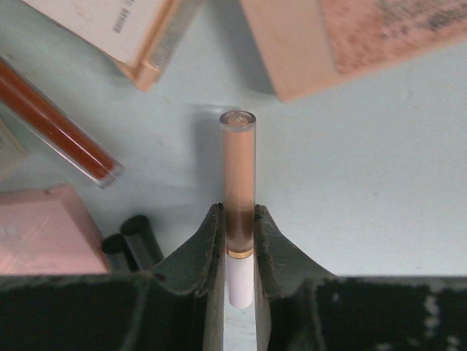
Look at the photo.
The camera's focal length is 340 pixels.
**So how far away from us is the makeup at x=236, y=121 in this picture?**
11.7 centimetres

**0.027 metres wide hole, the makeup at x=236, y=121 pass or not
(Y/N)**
Y

